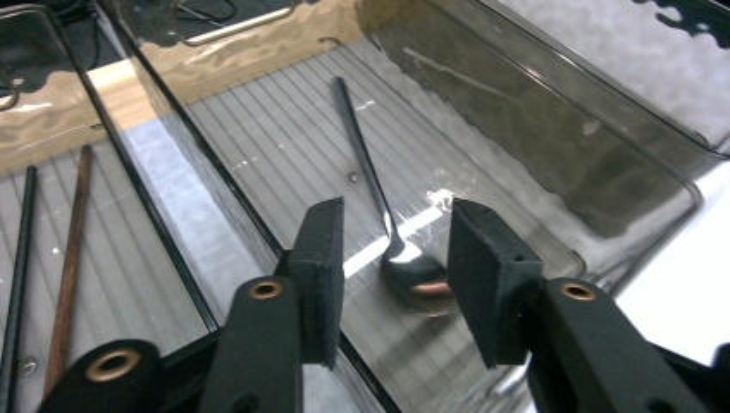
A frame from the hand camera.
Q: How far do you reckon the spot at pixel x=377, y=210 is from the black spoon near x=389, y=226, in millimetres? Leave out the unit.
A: 12
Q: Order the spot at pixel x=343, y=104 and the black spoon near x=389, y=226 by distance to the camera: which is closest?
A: black spoon near x=389, y=226
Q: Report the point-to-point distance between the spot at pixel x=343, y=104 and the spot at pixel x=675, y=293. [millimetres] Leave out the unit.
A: 236
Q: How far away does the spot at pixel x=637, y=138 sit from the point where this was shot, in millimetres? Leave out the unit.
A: 175
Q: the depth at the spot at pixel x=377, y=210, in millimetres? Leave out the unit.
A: 221
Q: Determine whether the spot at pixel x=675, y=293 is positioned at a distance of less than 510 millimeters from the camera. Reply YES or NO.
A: YES.
